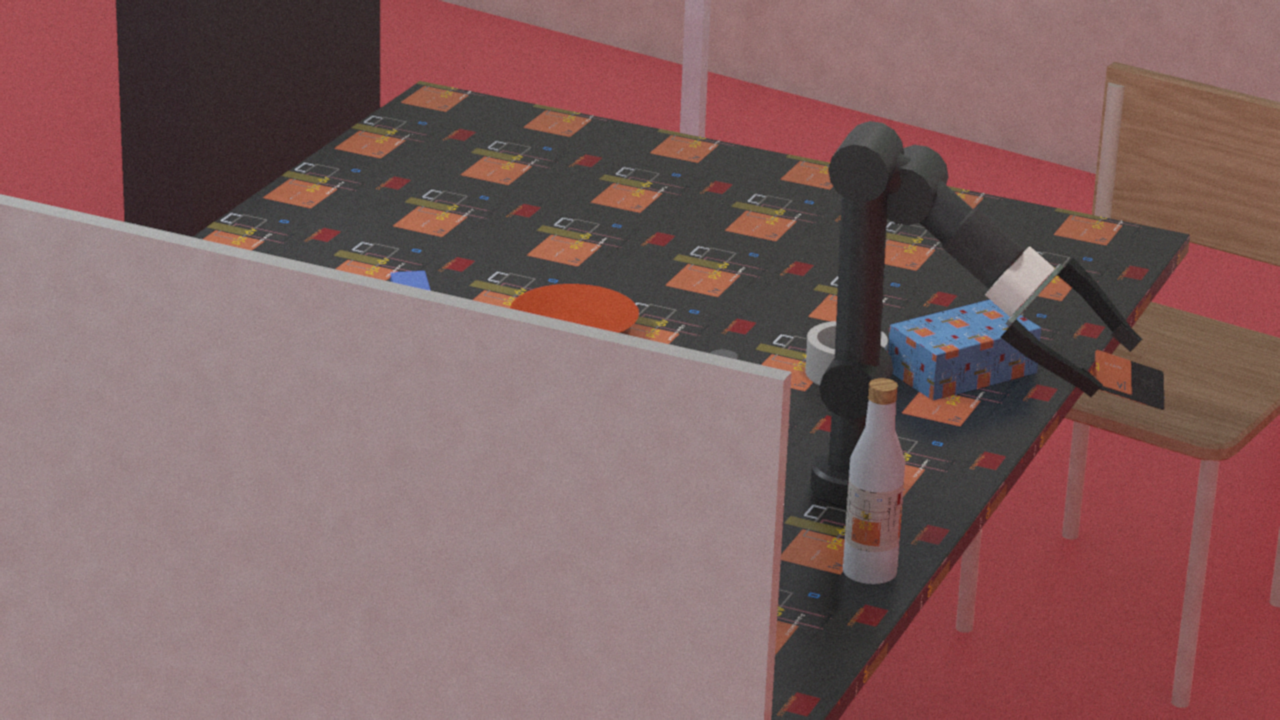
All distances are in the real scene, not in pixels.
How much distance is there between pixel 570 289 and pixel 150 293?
3.492 ft

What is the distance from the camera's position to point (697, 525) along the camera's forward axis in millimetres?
3088

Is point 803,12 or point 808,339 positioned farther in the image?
point 803,12

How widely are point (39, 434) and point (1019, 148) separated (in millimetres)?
4006

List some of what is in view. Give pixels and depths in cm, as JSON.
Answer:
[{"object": "box", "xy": [957, 350], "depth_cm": 401.8}, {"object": "bottle", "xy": [875, 492], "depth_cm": 357.0}]

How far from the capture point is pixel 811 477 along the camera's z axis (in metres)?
3.801

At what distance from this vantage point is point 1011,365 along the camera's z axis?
407.9 cm

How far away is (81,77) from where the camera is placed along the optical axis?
731.1 centimetres

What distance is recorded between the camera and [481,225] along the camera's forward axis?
14.642 feet

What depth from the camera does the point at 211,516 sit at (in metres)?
3.333

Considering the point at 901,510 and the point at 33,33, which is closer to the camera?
the point at 901,510

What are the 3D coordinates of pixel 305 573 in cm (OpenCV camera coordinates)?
(-33.8, 21.6, 331.1)

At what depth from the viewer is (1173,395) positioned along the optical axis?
5024 mm

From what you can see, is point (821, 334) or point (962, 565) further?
point (962, 565)

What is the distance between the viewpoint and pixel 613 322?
164.82 inches

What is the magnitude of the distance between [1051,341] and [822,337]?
1.028 feet

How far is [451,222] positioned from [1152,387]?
3.890 ft

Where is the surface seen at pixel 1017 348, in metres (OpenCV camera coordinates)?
(0.416, -0.013, 3.612)
